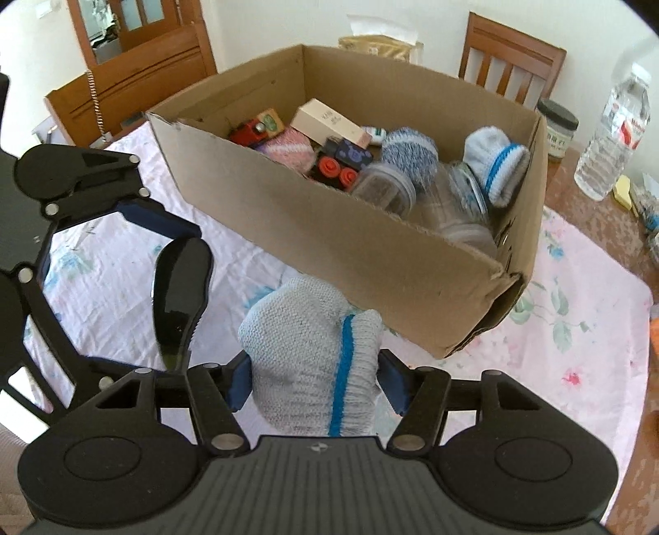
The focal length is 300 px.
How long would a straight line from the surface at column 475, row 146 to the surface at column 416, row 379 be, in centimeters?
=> 23.9 centimeters
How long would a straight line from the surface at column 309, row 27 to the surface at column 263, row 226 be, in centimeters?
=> 154.6 centimeters
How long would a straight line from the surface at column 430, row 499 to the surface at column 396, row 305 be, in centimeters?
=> 13.8 centimeters
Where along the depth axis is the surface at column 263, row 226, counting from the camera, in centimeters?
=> 20.9 centimeters
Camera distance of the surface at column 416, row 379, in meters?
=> 0.090 meters
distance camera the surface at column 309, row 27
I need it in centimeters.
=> 113.8 centimeters
